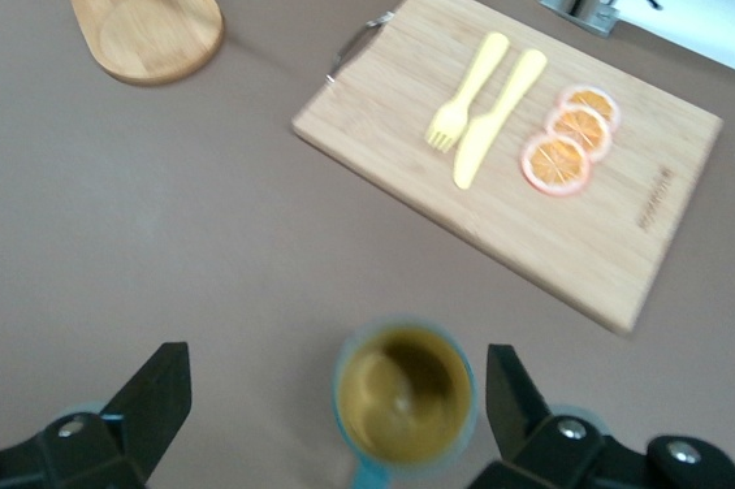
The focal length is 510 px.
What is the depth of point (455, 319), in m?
0.399
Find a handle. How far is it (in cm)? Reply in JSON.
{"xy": [491, 52], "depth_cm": 49.7}
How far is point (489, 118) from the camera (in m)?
0.463
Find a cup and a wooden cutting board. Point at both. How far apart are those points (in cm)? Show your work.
Cup: at (405, 381), depth ≈ 30.9 cm
Wooden cutting board: at (592, 247), depth ≈ 41.2 cm
Gap across the image ≈ 17.5 cm
Depth gap = 41.2 - 30.9 = 10.3 cm
Total distance = sqrt(gap across the image^2 + depth gap^2) = sqrt(17.5^2 + 10.3^2) = 20.3 cm
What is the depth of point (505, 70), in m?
0.493
